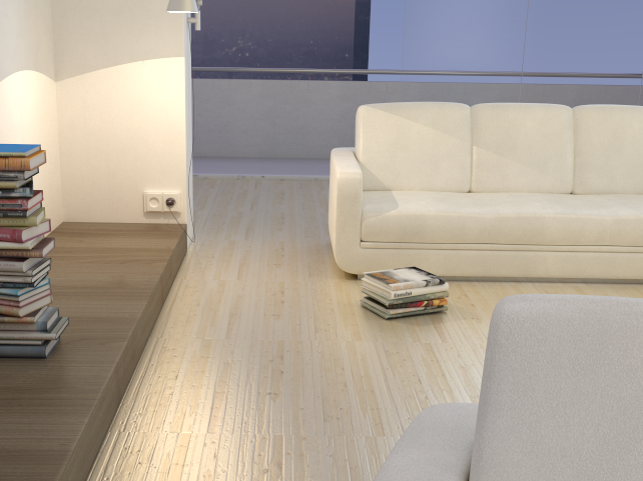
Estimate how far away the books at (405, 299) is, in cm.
410.6
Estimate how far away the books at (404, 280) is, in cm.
408.6
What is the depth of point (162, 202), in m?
5.019
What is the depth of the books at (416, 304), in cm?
411.9
